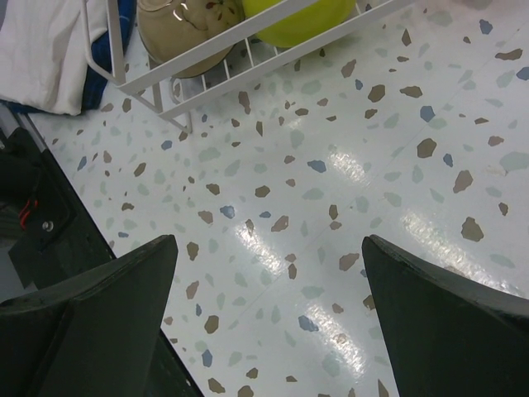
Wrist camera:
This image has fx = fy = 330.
The distance separating the tan bowl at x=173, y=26 from the fingertips is 24 cm.
